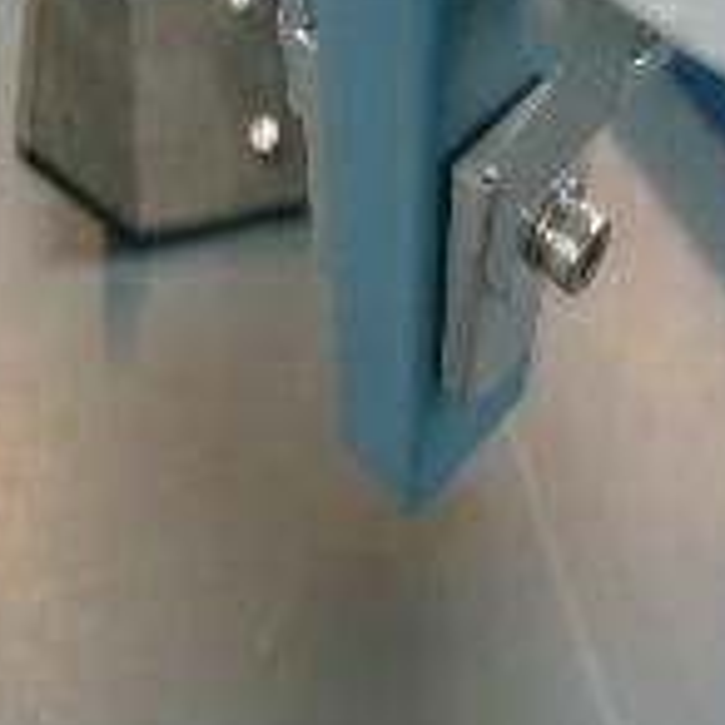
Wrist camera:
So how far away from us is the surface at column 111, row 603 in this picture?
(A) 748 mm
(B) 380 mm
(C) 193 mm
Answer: C
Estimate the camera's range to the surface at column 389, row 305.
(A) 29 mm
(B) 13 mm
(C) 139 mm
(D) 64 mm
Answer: C
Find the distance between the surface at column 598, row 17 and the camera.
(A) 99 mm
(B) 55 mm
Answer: A
